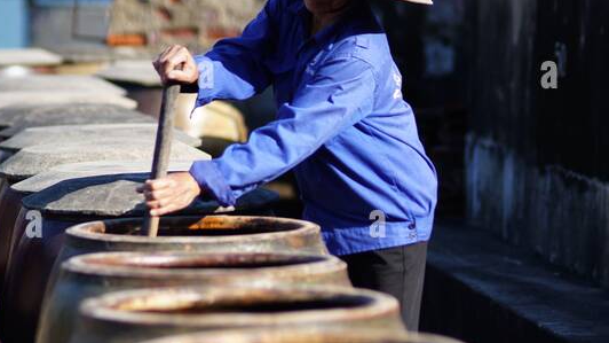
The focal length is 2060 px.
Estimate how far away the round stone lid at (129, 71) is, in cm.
1057.8
